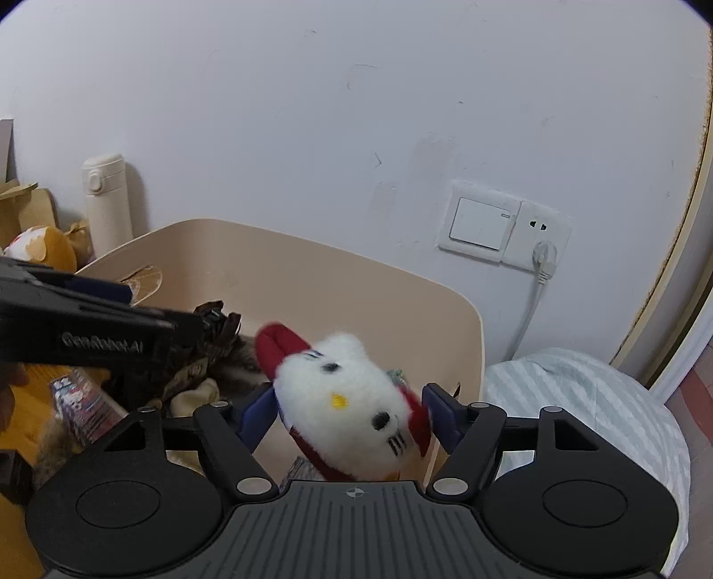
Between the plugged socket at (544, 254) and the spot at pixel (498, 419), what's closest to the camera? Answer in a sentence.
Of the plugged socket at (544, 254) and the spot at pixel (498, 419), the shallower in depth is the spot at pixel (498, 419).
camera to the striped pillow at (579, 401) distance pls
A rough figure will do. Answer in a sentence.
The distance between the lens and the striped pillow at (579, 401) is 0.29m.
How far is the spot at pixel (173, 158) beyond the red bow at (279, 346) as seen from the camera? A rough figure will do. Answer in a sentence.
Depth-wise, the spot at pixel (173, 158) exceeds the red bow at (279, 346) by 0.21m.
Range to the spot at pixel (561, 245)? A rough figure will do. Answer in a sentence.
From the lens, the spot at pixel (561, 245) is about 0.38m away.
